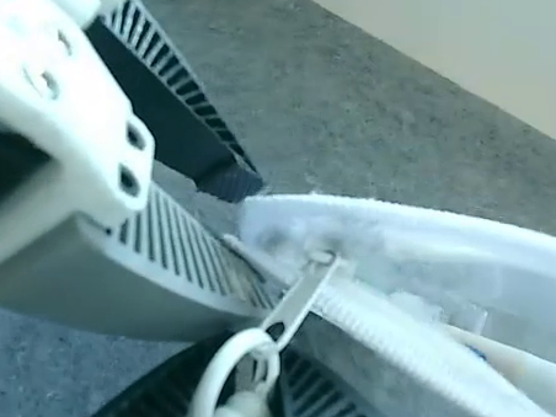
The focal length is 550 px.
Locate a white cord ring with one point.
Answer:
(226, 393)

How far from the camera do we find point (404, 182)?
1.321 feet

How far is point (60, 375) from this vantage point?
0.256 metres

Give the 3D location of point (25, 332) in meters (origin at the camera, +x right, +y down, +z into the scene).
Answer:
(-0.122, 0.060, 0.266)

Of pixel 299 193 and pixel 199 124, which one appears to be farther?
pixel 299 193

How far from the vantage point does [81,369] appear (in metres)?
0.259

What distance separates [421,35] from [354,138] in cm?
15.0

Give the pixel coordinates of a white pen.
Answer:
(508, 367)

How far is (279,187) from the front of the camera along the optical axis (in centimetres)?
37.0

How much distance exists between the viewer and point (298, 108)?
433 mm

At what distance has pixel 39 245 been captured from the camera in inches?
3.31

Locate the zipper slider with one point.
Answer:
[315, 265]

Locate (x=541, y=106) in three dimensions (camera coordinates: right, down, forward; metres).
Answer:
(0.223, -0.086, 0.477)

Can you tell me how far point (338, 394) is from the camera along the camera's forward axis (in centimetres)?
9.9

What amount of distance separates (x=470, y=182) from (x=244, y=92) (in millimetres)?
185

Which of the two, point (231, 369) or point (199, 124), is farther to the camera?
point (199, 124)

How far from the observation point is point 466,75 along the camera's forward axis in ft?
1.647

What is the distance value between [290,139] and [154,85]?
28.6 cm

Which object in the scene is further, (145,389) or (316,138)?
(316,138)

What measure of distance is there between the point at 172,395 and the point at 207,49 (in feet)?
1.298
